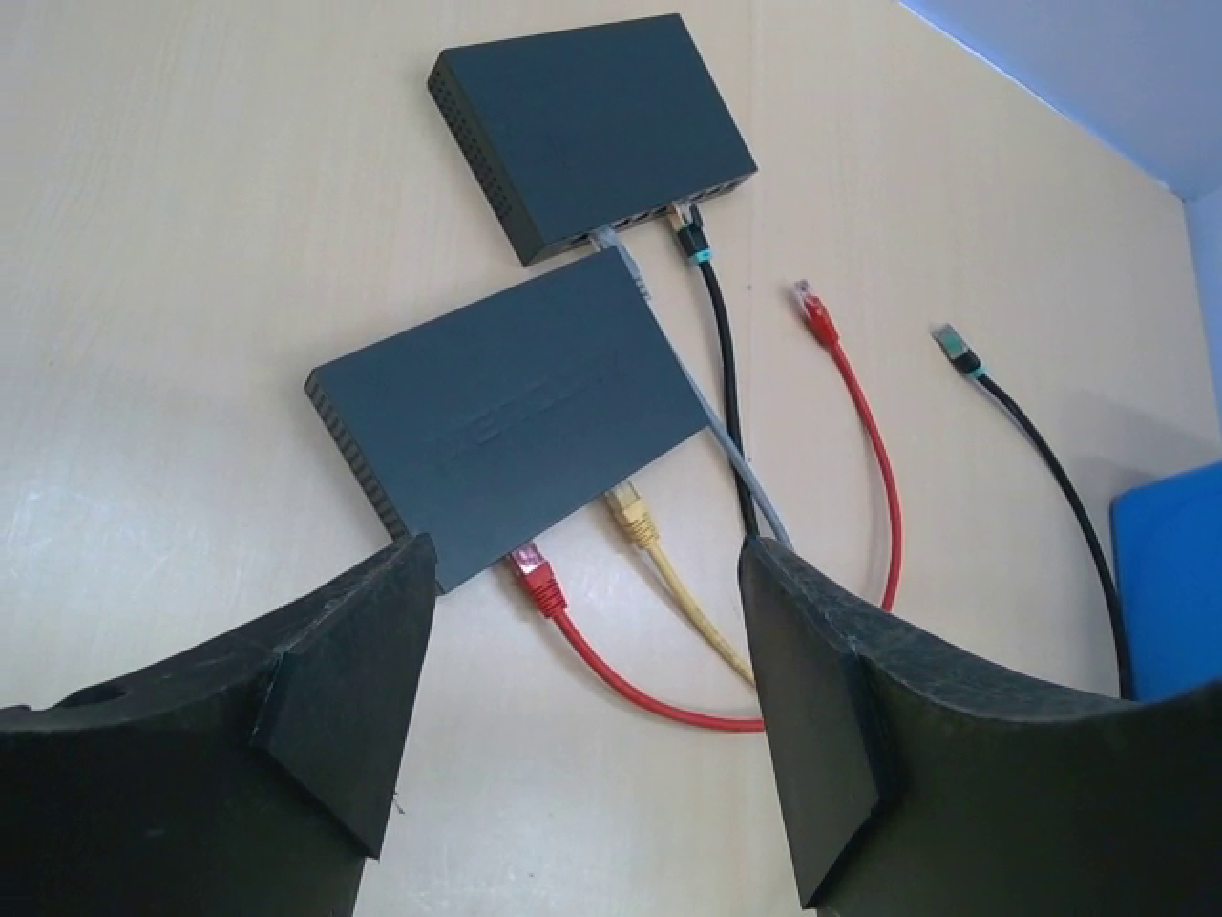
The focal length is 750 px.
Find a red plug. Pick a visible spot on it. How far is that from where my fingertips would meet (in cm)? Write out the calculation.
Where the fingertips would meet: at (586, 550), depth ≈ 14.9 cm
Red plug: at (821, 323), depth ≈ 45.0 cm
Forward = object depth − fingertip depth = 45.0 − 14.9 = 30.1 cm
Right of the fingertips ≈ 13.0 cm
Down from the fingertips ≈ -10.4 cm
Total distance = √(forward² + right² + down²) = √(30.1² + 13.0² + (-10.4)²) = 34.4 cm
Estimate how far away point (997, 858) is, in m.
0.057
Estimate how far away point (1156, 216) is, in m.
0.759
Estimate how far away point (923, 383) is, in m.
0.505
